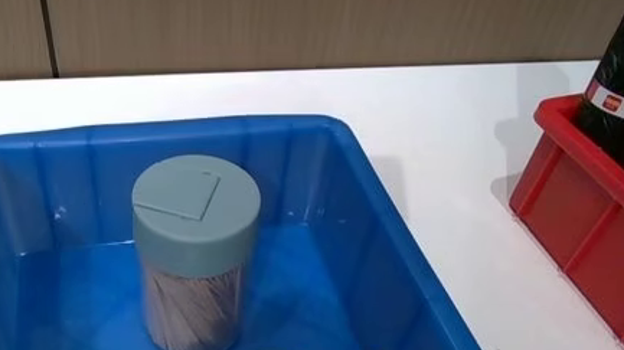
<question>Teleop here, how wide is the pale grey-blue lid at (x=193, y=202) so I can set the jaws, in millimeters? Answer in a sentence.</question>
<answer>In reality, the pale grey-blue lid at (x=193, y=202) is 45 mm wide.</answer>
